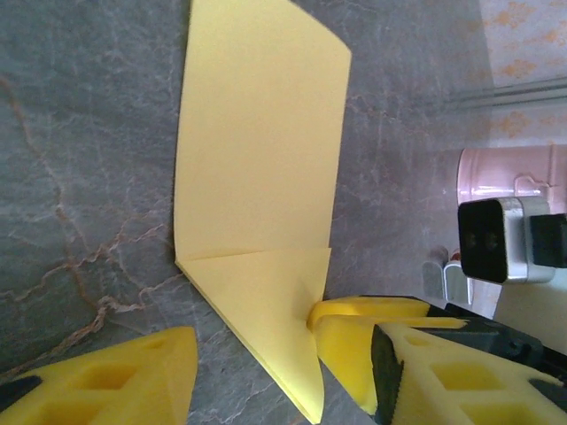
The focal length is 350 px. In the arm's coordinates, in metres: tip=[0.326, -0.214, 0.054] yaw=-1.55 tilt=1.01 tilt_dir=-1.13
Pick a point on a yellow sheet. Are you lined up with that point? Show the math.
Yellow sheet: pixel (267, 70)
Where the gripper would land, going straight down: (183, 310)
Error right in the image ≈ 0.046 m
Error up in the image ≈ 0.089 m
Image right, in the arm's axes = (cos(yaw), sin(yaw)) = (cos(-1.55), sin(-1.55)) = (0.021, -1.000)
Image up, in the arm's axes = (-sin(yaw), cos(yaw)) = (1.000, 0.021)
Move = error right × image right + error up × image up = 0.046 × (0.021, -1.000) + 0.089 × (1.000, 0.021) = (0.090, -0.044) m
New position = tip + move = (0.326, -0.214) + (0.090, -0.044) = (0.416, -0.258) m
Distance to move = √(0.090² + (-0.044)²) = 0.100 m
Lined up (within 0.02 m)? 0.100 ≥ 0.02, so no
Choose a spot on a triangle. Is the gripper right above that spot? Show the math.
Triangle: pixel (264, 292)
Where the gripper would land, going straight down: (183, 310)
Error right in the image ≈ 0.040 m
Error up in the image ≈ -0.005 m, ignoring height (the point only appears above the landing spot because of the viewpoint)
Image right, in the arm's axes = (cos(yaw), sin(yaw)) = (cos(-1.55), sin(-1.55)) = (0.021, -1.000)
Image up, in the arm's axes = (-sin(yaw), cos(yaw)) = (1.000, 0.021)
Move = error right × image right + error up × image up = 0.040 × (0.021, -1.000) + (-0.005) × (1.000, 0.021) = (-0.004, -0.040) m
New position = tip + move = (0.326, -0.214) + (-0.004, -0.040) = (0.322, -0.254) m
Distance to move = √((-0.004)² + (-0.040)²) = 0.040 m
Lined up (within 0.02 m)? 0.040 ≥ 0.02, so no
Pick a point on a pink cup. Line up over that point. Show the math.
Pink cup: pixel (532, 170)
Where the gripper would land, going straight down: (183, 310)
Error right in the image ≈ 0.427 m
Error up in the image ≈ 0.048 m
Image right, in the arm's axes = (cos(yaw), sin(yaw)) = (cos(-1.55), sin(-1.55)) = (0.021, -1.000)
Image up, in the arm's axes = (-sin(yaw), cos(yaw)) = (1.000, 0.021)
Move = error right × image right + error up × image up = 0.427 × (0.021, -1.000) + 0.048 × (1.000, 0.021) = (0.057, -0.426) m
New position = tip + move = (0.326, -0.214) + (0.057, -0.426) = (0.383, -0.640) m
Distance to move = √(0.057² + (-0.426)²) = 0.430 m
Lined up already (within 0.02 m)? 0.430 ≥ 0.02, so no
